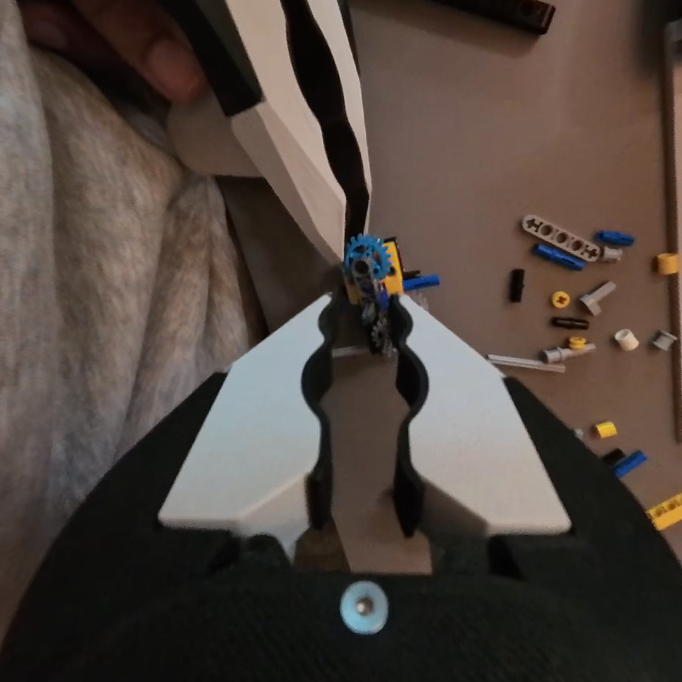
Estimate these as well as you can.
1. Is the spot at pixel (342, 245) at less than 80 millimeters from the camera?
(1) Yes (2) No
(2)
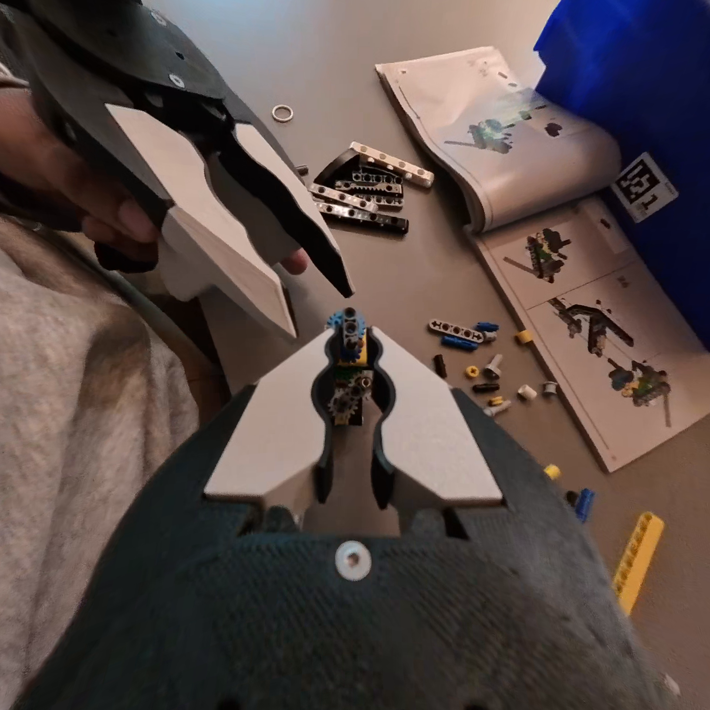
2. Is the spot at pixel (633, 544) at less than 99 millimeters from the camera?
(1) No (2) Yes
(1)
